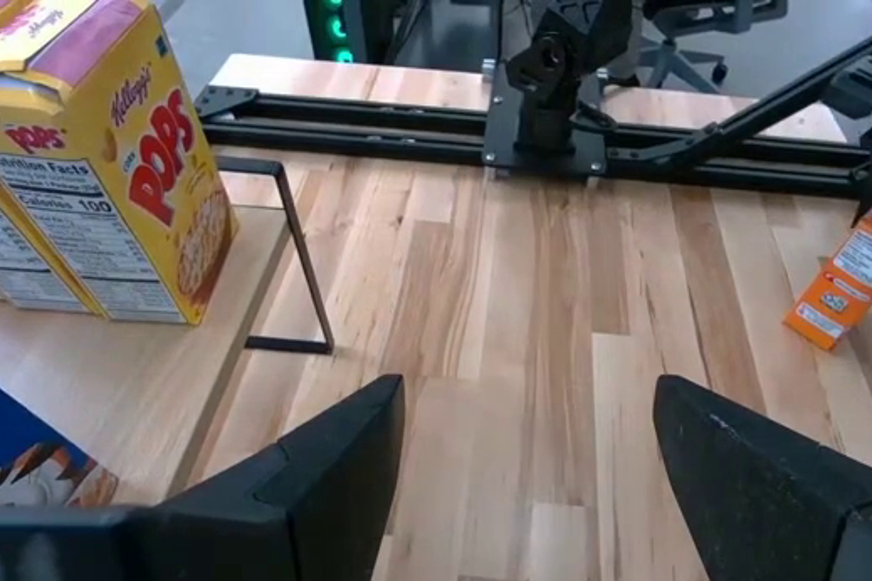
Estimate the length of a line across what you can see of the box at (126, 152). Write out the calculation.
Real size ≈ 7.9 cm
Edges: (37, 225), (190, 101)
Size in pixels = √((190 − 37)² + (225 − 101)²) = 197 px
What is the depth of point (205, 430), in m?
0.238
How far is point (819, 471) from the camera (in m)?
0.067
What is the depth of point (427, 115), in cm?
59.8
